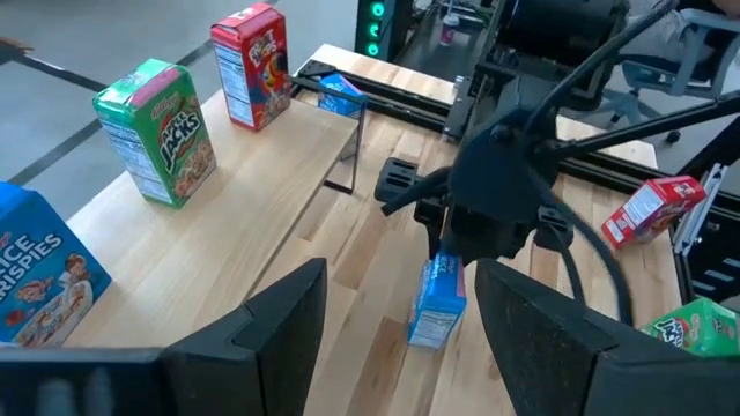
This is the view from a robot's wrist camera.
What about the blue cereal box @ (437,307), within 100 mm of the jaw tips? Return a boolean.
false
